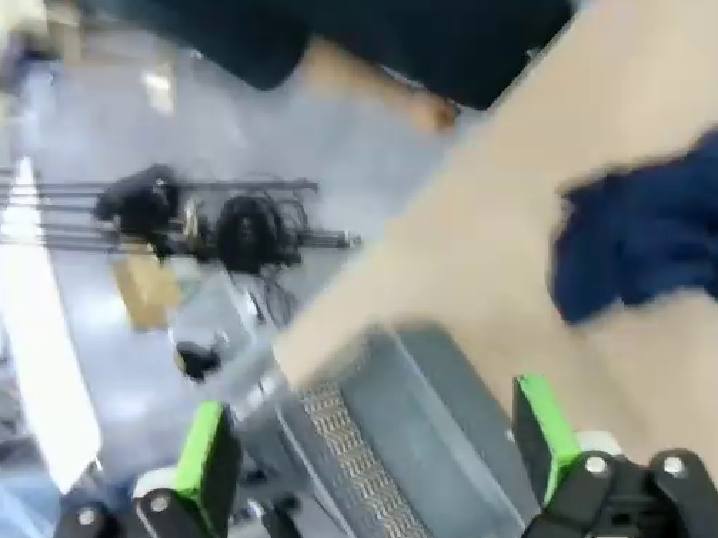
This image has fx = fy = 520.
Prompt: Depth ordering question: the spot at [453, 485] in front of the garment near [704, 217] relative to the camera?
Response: no

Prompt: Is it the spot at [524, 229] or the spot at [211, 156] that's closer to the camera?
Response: the spot at [524, 229]

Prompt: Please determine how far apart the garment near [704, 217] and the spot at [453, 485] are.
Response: about 18 inches

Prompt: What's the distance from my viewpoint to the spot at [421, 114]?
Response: about 33 inches

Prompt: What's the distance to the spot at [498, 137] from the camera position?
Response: about 24 inches

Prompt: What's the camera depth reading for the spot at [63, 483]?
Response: about 60 inches

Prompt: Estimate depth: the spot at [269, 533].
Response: about 84 inches

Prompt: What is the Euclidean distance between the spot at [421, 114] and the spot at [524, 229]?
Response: about 14 inches

